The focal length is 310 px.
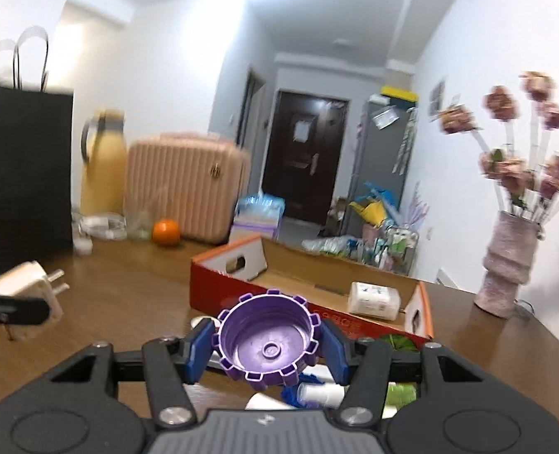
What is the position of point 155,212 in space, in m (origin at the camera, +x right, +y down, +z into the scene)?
(-0.294, -0.039, 0.690)

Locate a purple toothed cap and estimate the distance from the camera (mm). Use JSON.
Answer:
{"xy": [266, 337], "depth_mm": 142}

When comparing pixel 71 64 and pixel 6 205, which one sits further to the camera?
pixel 71 64

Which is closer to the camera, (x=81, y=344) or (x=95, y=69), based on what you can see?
(x=81, y=344)

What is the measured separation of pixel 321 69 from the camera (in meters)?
4.495

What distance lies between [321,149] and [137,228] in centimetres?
442.4

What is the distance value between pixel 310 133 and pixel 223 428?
16.425 ft

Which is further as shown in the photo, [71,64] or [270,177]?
[270,177]

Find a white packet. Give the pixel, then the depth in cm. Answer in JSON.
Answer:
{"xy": [374, 300], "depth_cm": 47.9}

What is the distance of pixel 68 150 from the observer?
0.496m

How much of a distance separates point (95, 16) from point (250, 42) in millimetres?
1905

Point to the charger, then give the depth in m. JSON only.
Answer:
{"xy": [32, 285], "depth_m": 0.146}

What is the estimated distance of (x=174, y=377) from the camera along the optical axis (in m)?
0.069

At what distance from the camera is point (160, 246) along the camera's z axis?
2.144 ft

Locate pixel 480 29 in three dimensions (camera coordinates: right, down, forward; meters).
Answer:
(1.152, -1.166, 1.207)

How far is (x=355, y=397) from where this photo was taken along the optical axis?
0.062 meters

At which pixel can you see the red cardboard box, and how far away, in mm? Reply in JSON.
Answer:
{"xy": [221, 289], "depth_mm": 403}

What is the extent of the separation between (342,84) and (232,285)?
4886 mm

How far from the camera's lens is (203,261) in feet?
1.408

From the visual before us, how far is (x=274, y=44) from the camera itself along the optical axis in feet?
13.408

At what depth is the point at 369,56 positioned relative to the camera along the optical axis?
3730 millimetres
